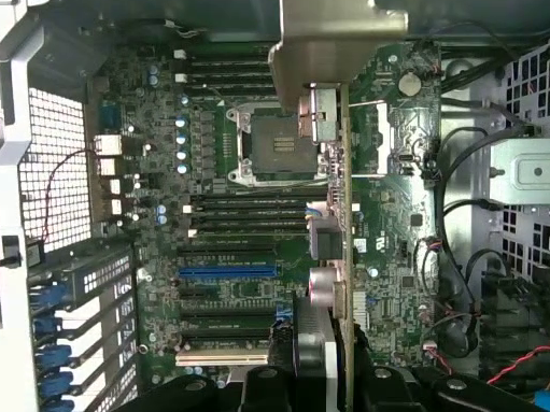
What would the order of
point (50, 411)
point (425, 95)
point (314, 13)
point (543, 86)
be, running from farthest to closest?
point (425, 95)
point (543, 86)
point (50, 411)
point (314, 13)

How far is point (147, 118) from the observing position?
39.0cm

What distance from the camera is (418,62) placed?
1.220ft

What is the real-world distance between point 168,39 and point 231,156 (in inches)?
4.48

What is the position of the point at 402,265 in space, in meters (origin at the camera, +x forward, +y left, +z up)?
(0.388, -0.118, -0.055)

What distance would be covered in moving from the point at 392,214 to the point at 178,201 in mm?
197

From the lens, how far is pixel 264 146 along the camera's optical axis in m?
0.384

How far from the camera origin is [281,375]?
0.105 metres

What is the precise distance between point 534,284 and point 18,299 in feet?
1.162

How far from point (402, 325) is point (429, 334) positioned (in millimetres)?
28

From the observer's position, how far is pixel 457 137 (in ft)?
1.249

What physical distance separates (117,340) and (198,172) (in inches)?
6.32

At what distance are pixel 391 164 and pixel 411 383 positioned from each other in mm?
253

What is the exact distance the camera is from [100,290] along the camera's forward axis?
0.334 meters

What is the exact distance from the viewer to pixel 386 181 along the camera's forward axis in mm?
382

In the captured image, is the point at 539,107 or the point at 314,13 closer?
the point at 314,13

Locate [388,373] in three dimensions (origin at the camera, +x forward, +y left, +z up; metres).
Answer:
(0.108, -0.029, -0.044)

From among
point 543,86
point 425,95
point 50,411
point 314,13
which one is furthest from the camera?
point 425,95

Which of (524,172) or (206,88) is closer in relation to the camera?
(524,172)

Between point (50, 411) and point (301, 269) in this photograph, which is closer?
point (50, 411)

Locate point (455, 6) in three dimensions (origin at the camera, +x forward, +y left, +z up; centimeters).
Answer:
(28.9, -12.6, 13.9)

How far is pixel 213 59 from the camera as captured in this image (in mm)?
380

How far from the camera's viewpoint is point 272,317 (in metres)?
0.398
